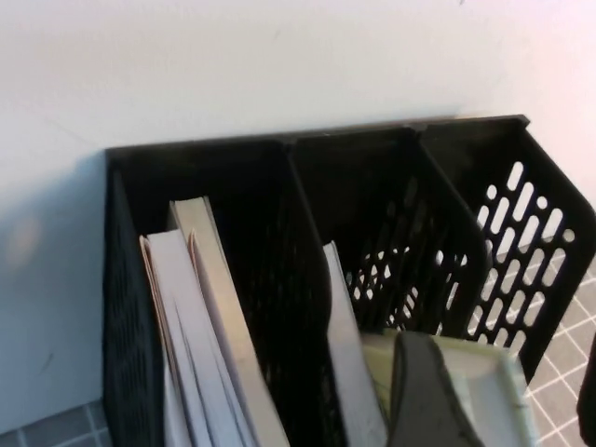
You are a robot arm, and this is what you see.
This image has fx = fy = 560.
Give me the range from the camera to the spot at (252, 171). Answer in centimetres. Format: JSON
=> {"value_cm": 33.8}
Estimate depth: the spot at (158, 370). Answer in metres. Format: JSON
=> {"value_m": 0.255}
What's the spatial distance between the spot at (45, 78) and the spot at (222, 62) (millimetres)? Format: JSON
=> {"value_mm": 81}
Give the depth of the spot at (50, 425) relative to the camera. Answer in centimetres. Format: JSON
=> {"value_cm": 44.6}
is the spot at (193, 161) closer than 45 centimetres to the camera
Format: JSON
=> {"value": true}
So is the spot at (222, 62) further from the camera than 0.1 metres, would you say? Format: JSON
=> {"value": true}
